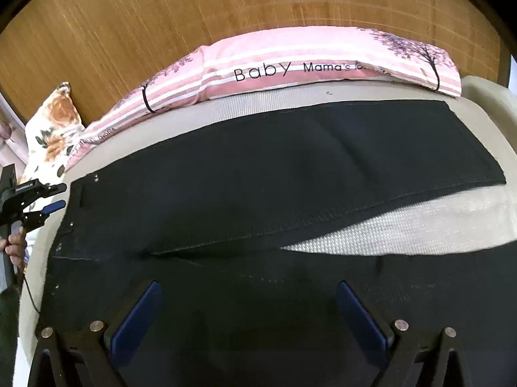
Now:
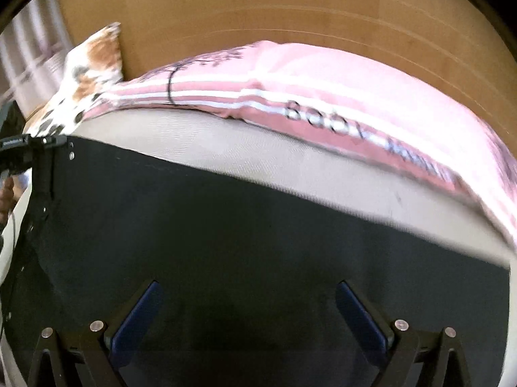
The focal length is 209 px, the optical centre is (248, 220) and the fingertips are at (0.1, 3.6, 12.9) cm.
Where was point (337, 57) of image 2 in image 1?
[251, 36]
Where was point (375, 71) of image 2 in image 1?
[279, 33]
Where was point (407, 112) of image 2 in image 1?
[307, 44]
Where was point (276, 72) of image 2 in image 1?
[220, 57]
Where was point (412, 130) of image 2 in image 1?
[315, 52]
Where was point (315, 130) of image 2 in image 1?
[257, 80]
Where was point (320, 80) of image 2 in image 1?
[248, 51]
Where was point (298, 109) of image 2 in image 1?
[243, 73]
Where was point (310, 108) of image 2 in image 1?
[249, 68]
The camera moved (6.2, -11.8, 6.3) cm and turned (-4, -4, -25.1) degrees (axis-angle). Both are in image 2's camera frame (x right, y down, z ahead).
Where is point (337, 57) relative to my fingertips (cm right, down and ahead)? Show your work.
Same point in image 1: (251, 36)
Lens distortion: too large to triangulate
Estimated depth ≈ 16.5 cm
Right of the camera ≈ 10.0 cm
Down from the camera ≈ -18.5 cm
Offset = (right, down, depth) − fingertips = (10.0, -18.5, 16.5) − (0.1, 3.6, 12.9) = (9.9, -22.1, 3.6) cm
Is that point where the fingertips would close? no
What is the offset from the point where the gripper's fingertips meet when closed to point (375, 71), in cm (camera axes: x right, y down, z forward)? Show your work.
Same point in image 1: (279, 33)
Lens distortion: too large to triangulate
Estimated depth ≈ 15.3 cm
Right of the camera ≈ 13.9 cm
Down from the camera ≈ -16.3 cm
Offset = (right, down, depth) − fingertips = (13.9, -16.3, 15.3) − (0.1, 3.6, 12.9) = (13.8, -19.9, 2.4) cm
Is that point where the fingertips would close? no
